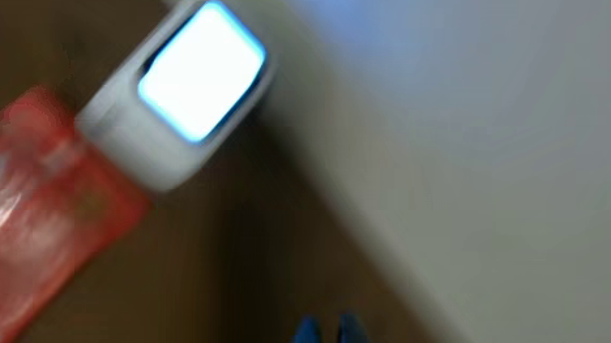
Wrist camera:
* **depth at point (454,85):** 12.5 inches.
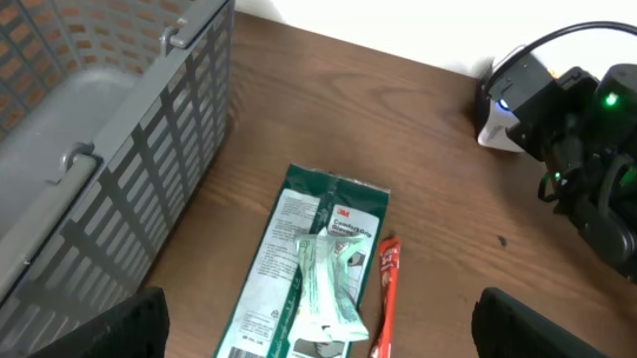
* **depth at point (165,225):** 15.5 inches.
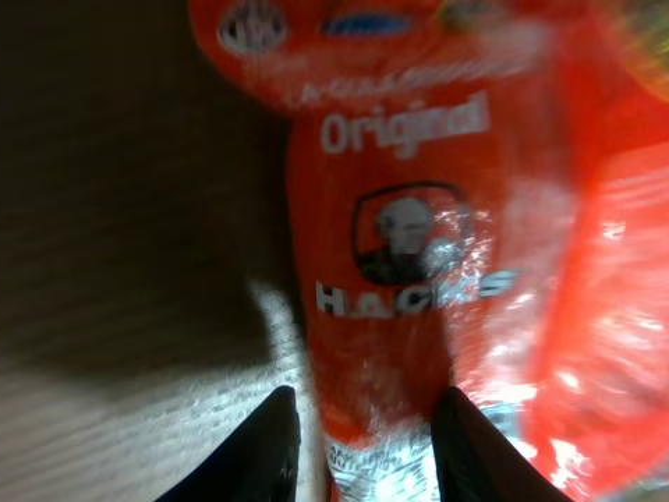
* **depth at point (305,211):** 3.6 inches.
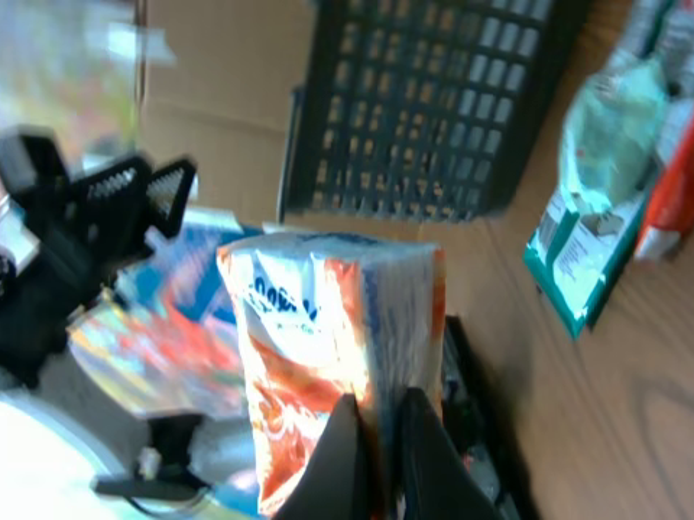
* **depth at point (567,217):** 16.0 inches.
